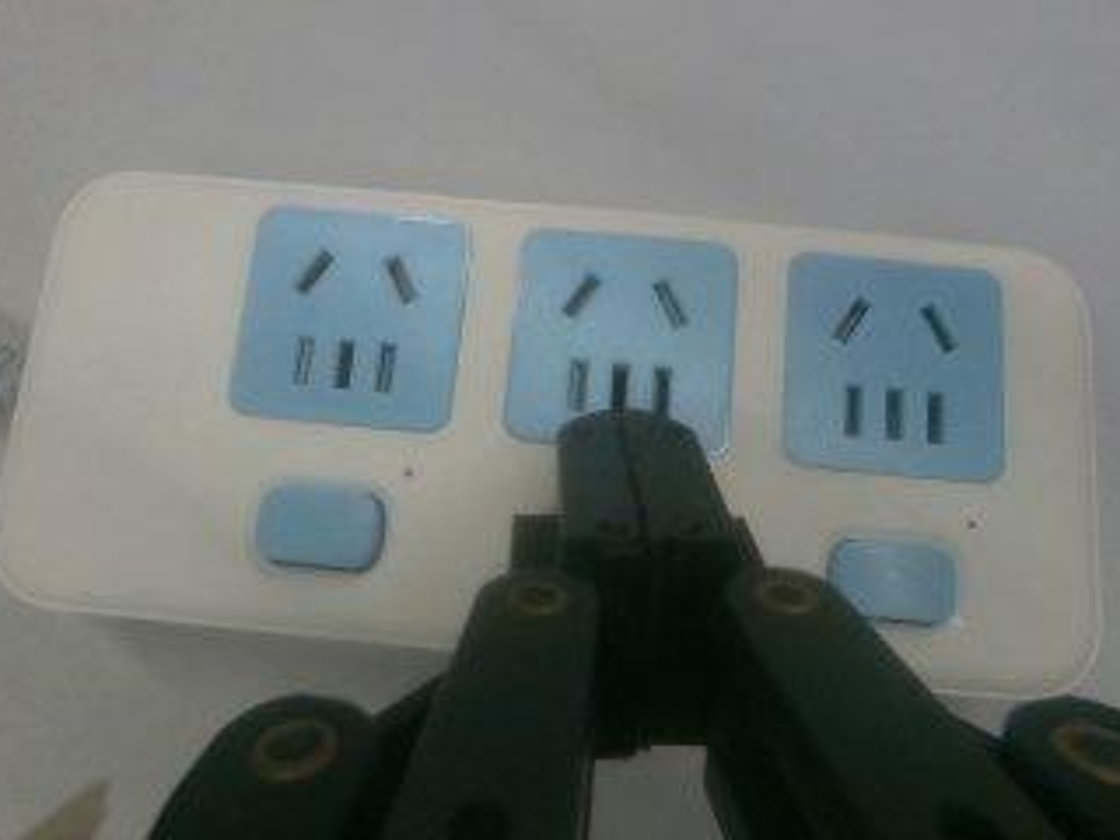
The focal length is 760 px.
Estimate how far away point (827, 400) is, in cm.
11.5
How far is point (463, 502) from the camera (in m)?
0.112
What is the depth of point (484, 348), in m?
0.116
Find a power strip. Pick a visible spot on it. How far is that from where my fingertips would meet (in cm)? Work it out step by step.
Where the fingertips would meet: at (612, 464), depth ≈ 11.2 cm
Power strip: at (320, 358), depth ≈ 11.6 cm
Ahead = object depth - fingertip depth = 11.6 - 11.2 = 0.4 cm
Right of the fingertips ≈ -4.4 cm
Down from the fingertips ≈ -1.6 cm
Total distance = sqrt(ahead^2 + right^2 + down^2) = sqrt(0.4^2 + (-4.4)^2 + (-1.6)^2) = 4.7 cm
